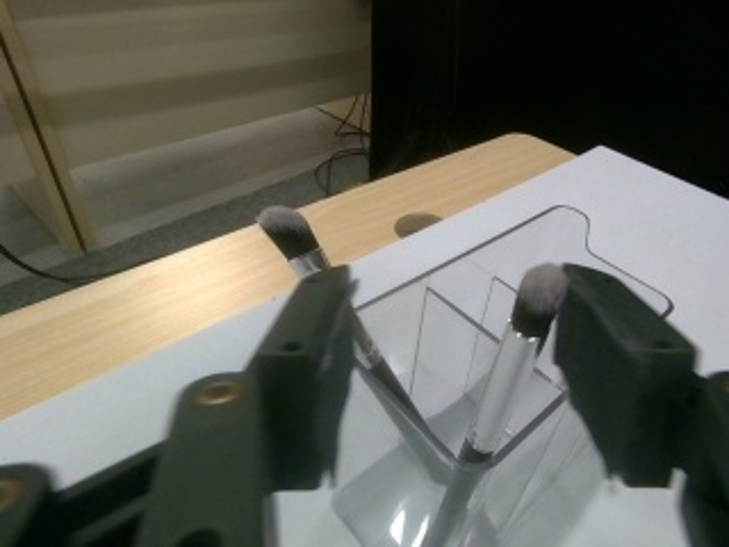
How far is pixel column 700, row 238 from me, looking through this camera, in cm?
37.5cm
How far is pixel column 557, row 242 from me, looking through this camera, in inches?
8.0in
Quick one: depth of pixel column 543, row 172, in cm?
49.0cm
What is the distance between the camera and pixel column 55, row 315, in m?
0.308m
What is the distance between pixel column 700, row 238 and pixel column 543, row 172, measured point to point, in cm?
16.3cm
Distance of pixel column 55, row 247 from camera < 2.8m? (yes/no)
Yes
